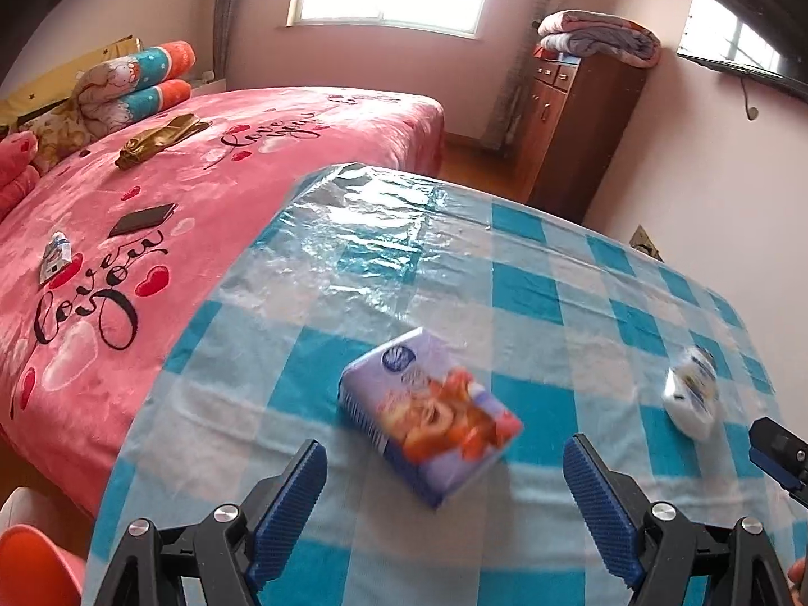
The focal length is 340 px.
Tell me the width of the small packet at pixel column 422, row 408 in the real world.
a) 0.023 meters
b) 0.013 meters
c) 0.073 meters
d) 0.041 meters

c) 0.073 meters

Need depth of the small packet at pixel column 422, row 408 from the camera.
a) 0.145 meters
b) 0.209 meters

a) 0.145 meters

